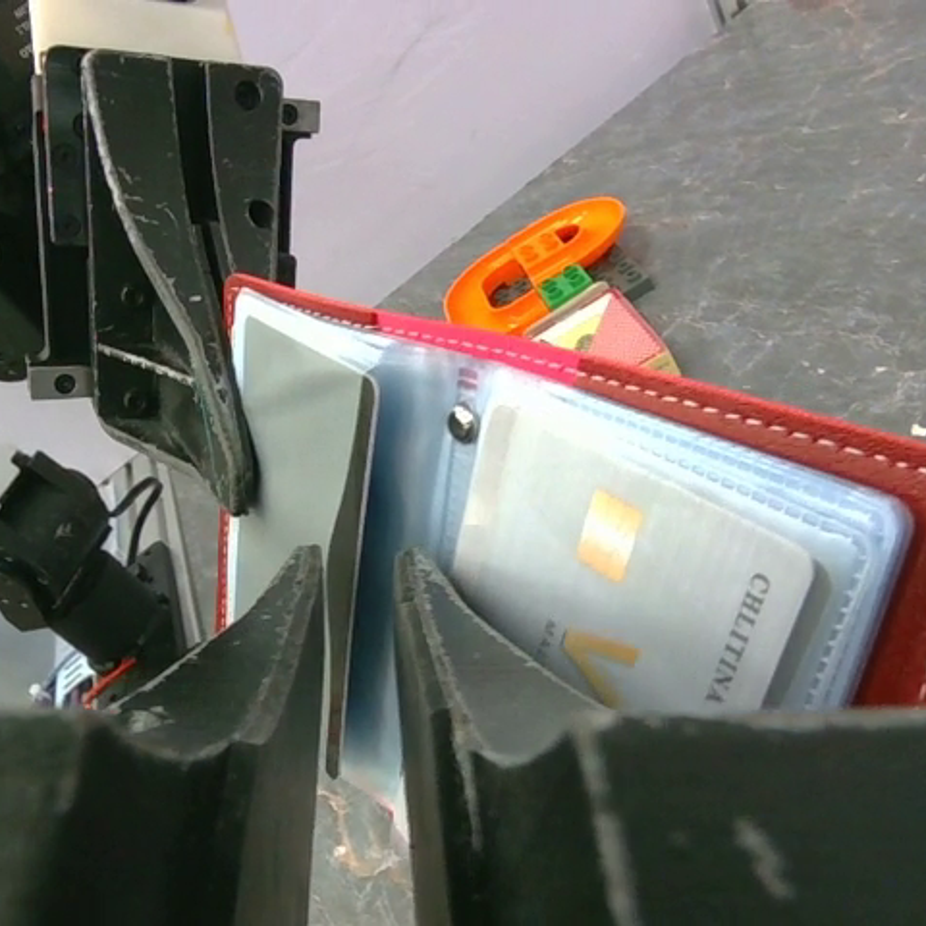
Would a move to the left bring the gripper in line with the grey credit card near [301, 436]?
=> Yes
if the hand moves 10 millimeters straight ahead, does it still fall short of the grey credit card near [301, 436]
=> Yes
